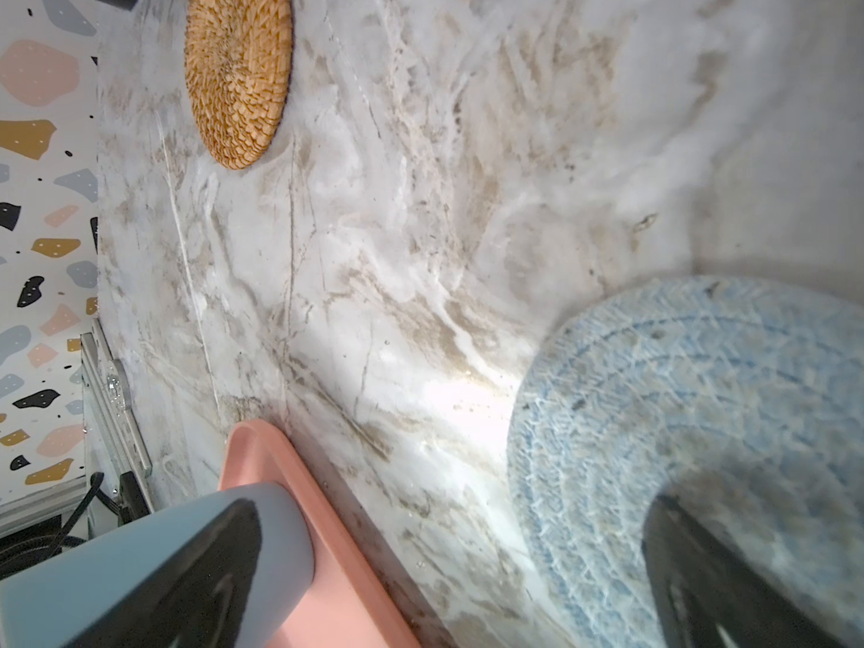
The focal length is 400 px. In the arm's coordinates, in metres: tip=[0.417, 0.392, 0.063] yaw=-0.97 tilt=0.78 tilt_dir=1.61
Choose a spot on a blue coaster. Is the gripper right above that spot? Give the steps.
Blue coaster: at (745, 394)
Going straight down, the gripper lands at: (515, 465)
Offset right in the picture: about 0.053 m
Offset up in the picture: about 0.031 m
Picture right, in the arm's axes = (cos(yaw), sin(yaw)) = (cos(-0.97), sin(-0.97)) = (0.565, -0.825)
Picture up, in the arm's axes = (-sin(yaw), cos(yaw)) = (0.825, 0.565)
Move = offset right * picture right + offset up * picture up = 0.053 * (0.565, -0.825) + 0.031 * (0.825, 0.565) = (0.056, -0.026) m
Target = tip + move = (0.417, 0.392) + (0.056, -0.026) = (0.473, 0.366) m
Length of the move = sqrt(0.056^2 + (-0.026)^2) = 0.062 m
Lined up (within 0.02 m)? 0.062 >= 0.02, so no
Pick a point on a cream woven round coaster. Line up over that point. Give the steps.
Cream woven round coaster: at (238, 26)
Going straight down, the gripper lands at: (515, 465)
Offset right in the picture: about -0.149 m
Offset up in the picture: about 0.161 m
Picture right, in the arm's axes = (cos(yaw), sin(yaw)) = (cos(-0.97), sin(-0.97)) = (0.565, -0.825)
Picture up, in the arm's axes = (-sin(yaw), cos(yaw)) = (0.825, 0.565)
Move = offset right * picture right + offset up * picture up = -0.149 * (0.565, -0.825) + 0.161 * (0.825, 0.565) = (0.049, 0.214) m
Target = tip + move = (0.417, 0.392) + (0.049, 0.214) = (0.466, 0.606) m
Length of the move = sqrt(0.049^2 + 0.214^2) = 0.220 m
Lined up before moving (within 0.02 m)? 0.220 >= 0.02, so no
